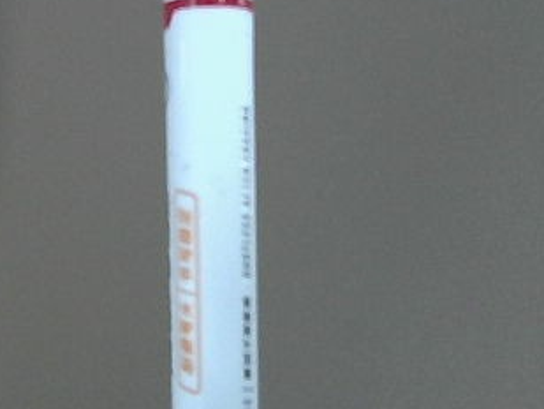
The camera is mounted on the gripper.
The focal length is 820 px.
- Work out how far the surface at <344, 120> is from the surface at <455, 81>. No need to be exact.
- Around 41 mm.
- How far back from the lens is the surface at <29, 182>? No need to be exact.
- Around 276 mm.
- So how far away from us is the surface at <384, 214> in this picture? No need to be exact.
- Around 296 mm.
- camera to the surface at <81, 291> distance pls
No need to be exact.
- Around 281 mm.
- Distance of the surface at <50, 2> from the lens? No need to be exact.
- Around 273 mm.
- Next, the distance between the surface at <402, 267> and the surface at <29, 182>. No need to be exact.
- Around 134 mm.
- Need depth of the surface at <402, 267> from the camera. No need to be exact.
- Around 298 mm.
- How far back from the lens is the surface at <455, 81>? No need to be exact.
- Around 297 mm.
